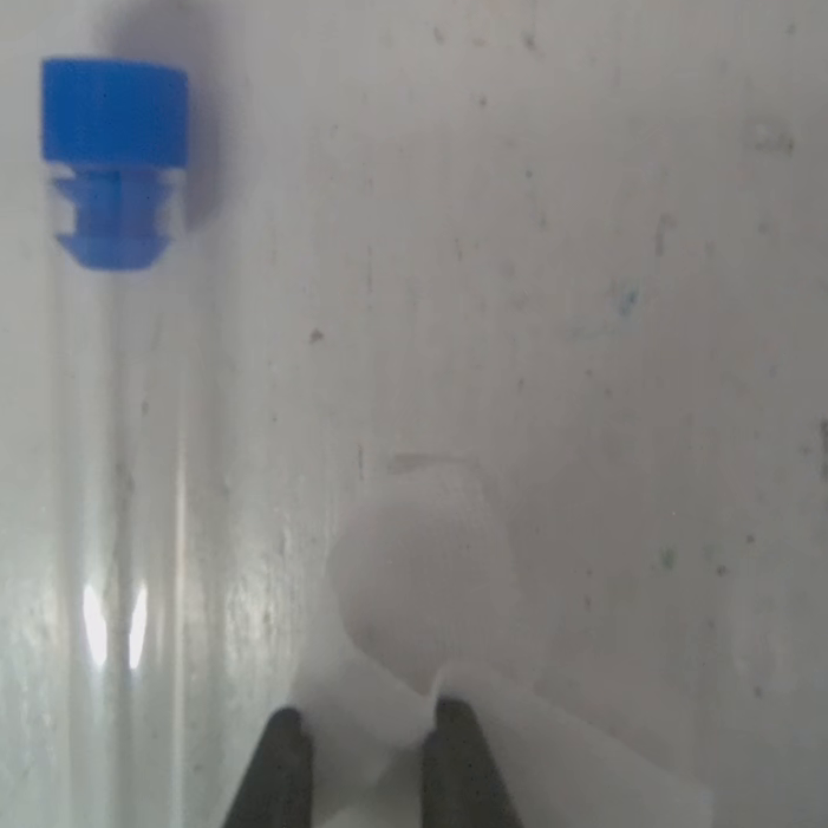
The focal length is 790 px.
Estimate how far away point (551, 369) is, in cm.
8.7
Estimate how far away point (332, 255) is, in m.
0.090
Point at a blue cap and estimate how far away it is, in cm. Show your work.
Pixel: (110, 100)
Edge pixels: (41, 113), (187, 113)
Size in the image = 187 - 41 = 146 px
True size ~ 1.5 cm
Depth = focal length * true size / size in the image = 790 * 1.5 / 146 = 8.1 cm
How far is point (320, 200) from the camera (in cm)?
8.9
